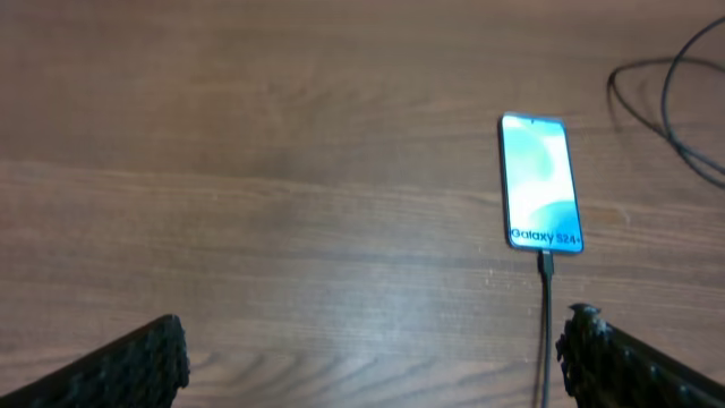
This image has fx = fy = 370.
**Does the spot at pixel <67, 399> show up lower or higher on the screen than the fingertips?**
The spot at pixel <67, 399> is lower in the picture.

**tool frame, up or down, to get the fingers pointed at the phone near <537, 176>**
Go down.

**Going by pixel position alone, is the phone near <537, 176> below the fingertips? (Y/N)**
N.

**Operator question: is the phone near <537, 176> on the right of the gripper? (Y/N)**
Y

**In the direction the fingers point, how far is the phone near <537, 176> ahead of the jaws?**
About 11.4 inches along the axis.

